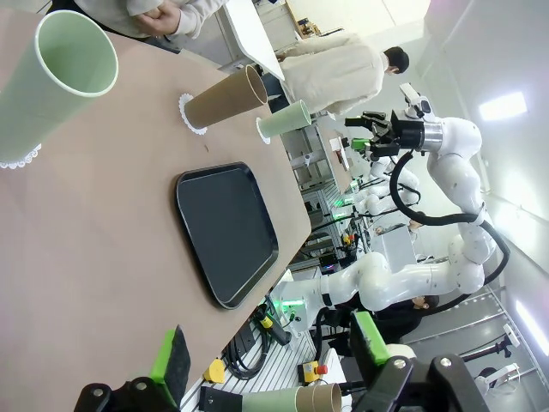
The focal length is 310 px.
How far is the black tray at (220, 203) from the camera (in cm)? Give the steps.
True size ≈ 26.2 cm
Edge pixels: (206, 169), (251, 288)
Apparent size = √((251 − 206)² + (288 − 169)²) = 127 px
Distance = focal length × true size ÷ apparent size = 310 × 26.2 ÷ 127 = 64.0 cm
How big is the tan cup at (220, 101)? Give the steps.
True size ≈ 17.2 cm
Edge pixels: (187, 119), (261, 81)
Apparent size = √((261 − 187)² + (119 − 81)²) = 83 px
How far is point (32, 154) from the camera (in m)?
0.274
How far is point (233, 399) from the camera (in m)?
0.662
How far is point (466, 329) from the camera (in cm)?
299.4
